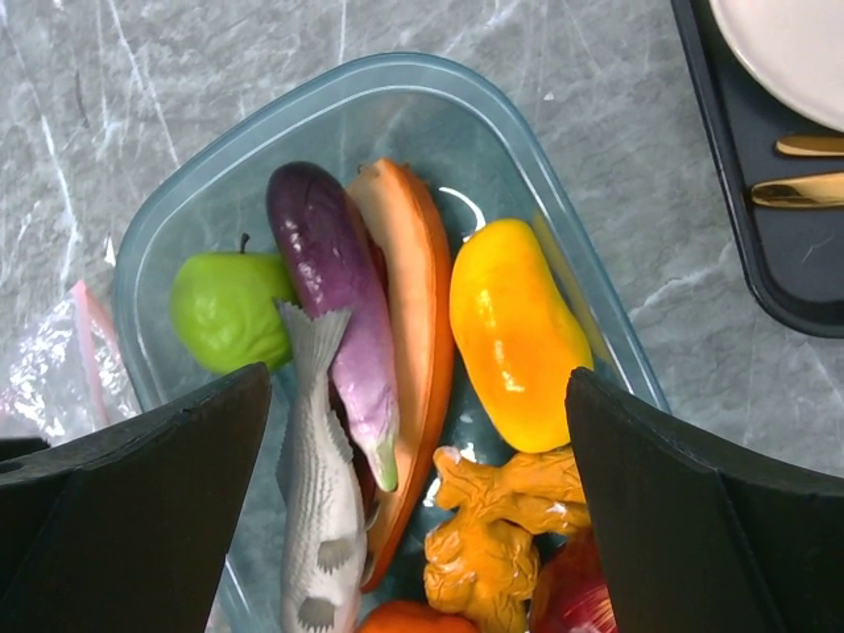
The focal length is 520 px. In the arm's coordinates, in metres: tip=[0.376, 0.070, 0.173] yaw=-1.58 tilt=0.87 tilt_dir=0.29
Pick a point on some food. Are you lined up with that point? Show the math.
Food: pixel (520, 336)
Where the gripper would land if it went straight down: (497, 339)
Offset right in the picture ≈ 0.011 m
Offset up in the picture ≈ 0.001 m
Picture right, in the arm's axes = (cos(yaw), sin(yaw)) = (cos(-1.58), sin(-1.58)) = (-0.009, -1.000)
Picture up, in the arm's axes = (-sin(yaw), cos(yaw)) = (1.000, -0.009)
Move = offset right × picture right + offset up × picture up = 0.011 × (-0.009, -1.000) + 0.001 × (1.000, -0.009) = (0.001, -0.011) m
Target = tip + move = (0.376, 0.070) + (0.001, -0.011) = (0.377, 0.059) m
Length of the move = √(0.001² + (-0.011)²) = 0.011 m
Lined up (within 0.02 m)? 0.011 < 0.02, so yes
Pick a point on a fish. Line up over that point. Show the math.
Fish: pixel (323, 550)
Where the gripper would land if it went straight down: (497, 339)
Offset right in the picture ≈ -0.081 m
Offset up in the picture ≈ -0.108 m
Picture right, in the arm's axes = (cos(yaw), sin(yaw)) = (cos(-1.58), sin(-1.58)) = (-0.009, -1.000)
Picture up, in the arm's axes = (-sin(yaw), cos(yaw)) = (1.000, -0.009)
Move = offset right × picture right + offset up × picture up = -0.081 × (-0.009, -1.000) + (-0.108) × (1.000, -0.009) = (-0.107, 0.082) m
Target = tip + move = (0.376, 0.070) + (-0.107, 0.082) = (0.269, 0.152) m
Length of the move = √((-0.107)² + 0.082²) = 0.135 m
Lined up before moving (within 0.02 m)? 0.135 ≥ 0.02, so no
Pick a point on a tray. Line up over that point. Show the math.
Tray: pixel (789, 249)
Where the gripper would land if it went straight down: (497, 339)
Offset right in the picture ≈ 0.136 m
Offset up in the picture ≈ 0.044 m
Picture right, in the arm's axes = (cos(yaw), sin(yaw)) = (cos(-1.58), sin(-1.58)) = (-0.009, -1.000)
Picture up, in the arm's axes = (-sin(yaw), cos(yaw)) = (1.000, -0.009)
Move = offset right × picture right + offset up × picture up = 0.136 × (-0.009, -1.000) + 0.044 × (1.000, -0.009) = (0.043, -0.136) m
Target = tip + move = (0.376, 0.070) + (0.043, -0.136) = (0.419, -0.066) m
Length of the move = √(0.043² + (-0.136)²) = 0.143 m
Lined up before moving (within 0.02 m)? 0.143 ≥ 0.02, so no
